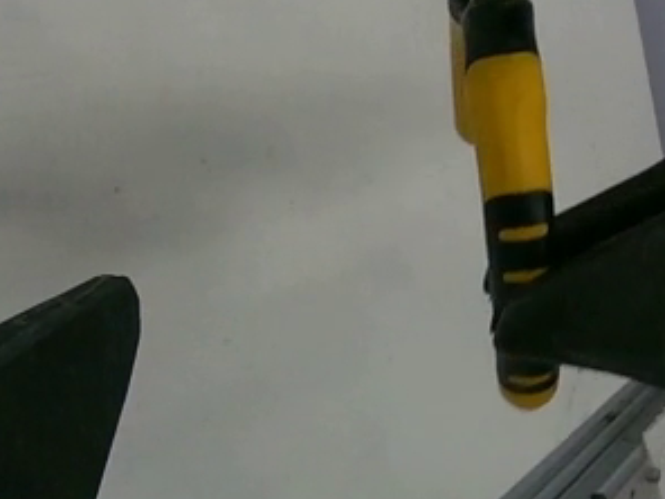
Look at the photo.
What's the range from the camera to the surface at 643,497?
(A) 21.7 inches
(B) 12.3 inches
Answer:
(A)
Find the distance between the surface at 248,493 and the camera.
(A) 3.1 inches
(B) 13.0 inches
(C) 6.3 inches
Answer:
(B)
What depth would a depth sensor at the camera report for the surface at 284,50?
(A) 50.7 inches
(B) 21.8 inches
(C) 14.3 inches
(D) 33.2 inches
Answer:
(C)
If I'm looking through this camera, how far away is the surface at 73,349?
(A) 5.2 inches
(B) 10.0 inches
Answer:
(A)
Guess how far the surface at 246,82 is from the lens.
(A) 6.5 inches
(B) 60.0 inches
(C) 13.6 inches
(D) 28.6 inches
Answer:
(C)
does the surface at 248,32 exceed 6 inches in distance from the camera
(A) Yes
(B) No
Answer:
(A)
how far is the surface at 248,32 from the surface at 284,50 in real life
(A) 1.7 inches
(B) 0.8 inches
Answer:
(B)
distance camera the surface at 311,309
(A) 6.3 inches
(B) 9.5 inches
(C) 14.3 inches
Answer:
(C)
